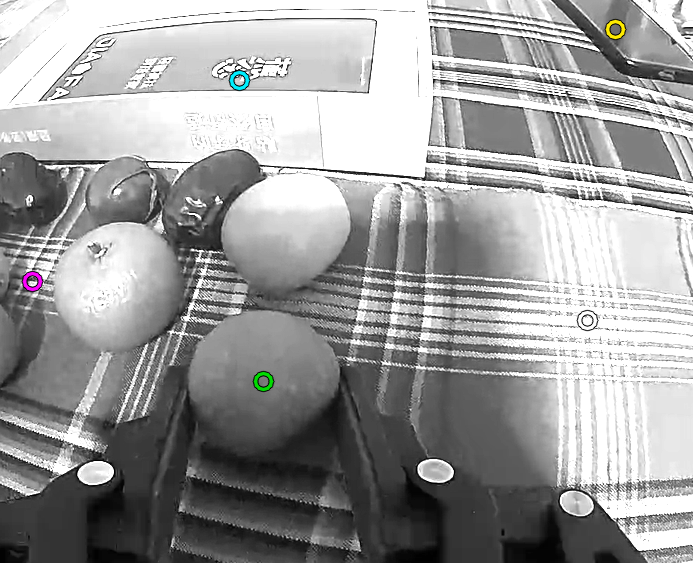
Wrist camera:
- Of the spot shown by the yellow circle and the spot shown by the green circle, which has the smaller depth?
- The spot shown by the green circle is nearer.
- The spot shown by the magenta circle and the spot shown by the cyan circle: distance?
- Estimated: 13.8 cm.
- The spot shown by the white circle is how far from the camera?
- 14.4 cm.
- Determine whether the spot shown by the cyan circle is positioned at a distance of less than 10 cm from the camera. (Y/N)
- N
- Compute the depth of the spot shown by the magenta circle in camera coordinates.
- I'd estimate 15.5 cm.
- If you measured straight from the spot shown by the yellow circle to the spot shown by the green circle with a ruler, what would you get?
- About 30.3 cm.
